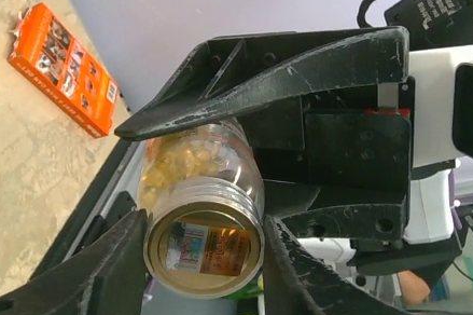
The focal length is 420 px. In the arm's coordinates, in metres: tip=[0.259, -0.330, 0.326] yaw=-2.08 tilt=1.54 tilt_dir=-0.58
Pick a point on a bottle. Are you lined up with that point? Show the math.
Bottle: at (200, 192)
Spot straight below the gripper: left of the image
Gap right in the image ≈ -0.017 m (as if seen from straight overhead; perspective puts the point's pixel right of the landing spot)
Gap up in the image ≈ 0.000 m
Image right, in the arm's axes = (cos(yaw), sin(yaw)) = (cos(-2.08), sin(-2.08)) = (-0.487, -0.873)
Image up, in the arm's axes = (-sin(yaw), cos(yaw)) = (0.873, -0.487)
Move = gap right · image right + gap up · image up = -0.017 · (-0.487, -0.873) + 0.000 · (0.873, -0.487) = (0.008, 0.015) m
Target = tip + move = (0.259, -0.330) + (0.008, 0.015) = (0.267, -0.315) m
Distance to move = √(0.008² + 0.015²) = 0.017 m
Lined up (within 0.02 m)? 0.017 < 0.02, so yes
